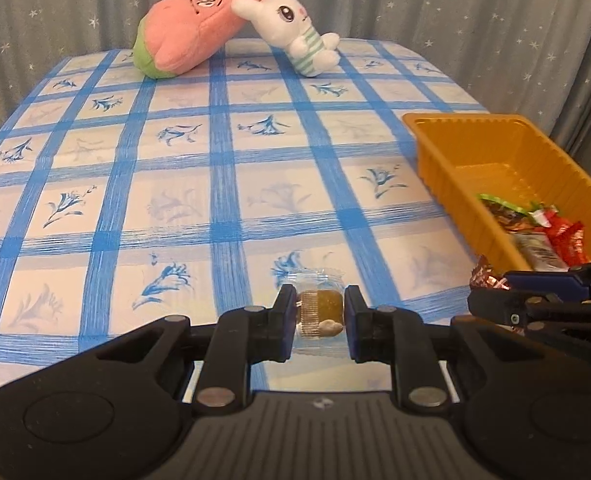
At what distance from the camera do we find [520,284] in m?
0.170

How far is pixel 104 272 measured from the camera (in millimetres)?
287

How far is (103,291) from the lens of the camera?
275 mm

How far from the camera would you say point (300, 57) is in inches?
20.53

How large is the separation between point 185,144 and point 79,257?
188mm

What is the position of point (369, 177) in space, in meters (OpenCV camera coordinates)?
(0.083, -0.070, 0.399)

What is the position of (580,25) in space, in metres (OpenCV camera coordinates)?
(0.904, -0.663, 0.733)

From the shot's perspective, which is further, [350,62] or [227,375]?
[350,62]

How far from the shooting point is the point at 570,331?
99 mm

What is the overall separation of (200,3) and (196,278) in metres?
0.453

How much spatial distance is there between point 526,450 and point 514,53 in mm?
1253

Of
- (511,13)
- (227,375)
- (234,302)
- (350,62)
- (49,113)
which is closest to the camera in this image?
(227,375)

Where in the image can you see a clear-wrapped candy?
(319, 310)

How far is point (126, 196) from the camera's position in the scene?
35.0cm

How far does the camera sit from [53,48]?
0.620 metres

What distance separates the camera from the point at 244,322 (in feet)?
0.323

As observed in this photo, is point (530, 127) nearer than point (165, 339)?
No

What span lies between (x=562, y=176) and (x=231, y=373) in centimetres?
46.4
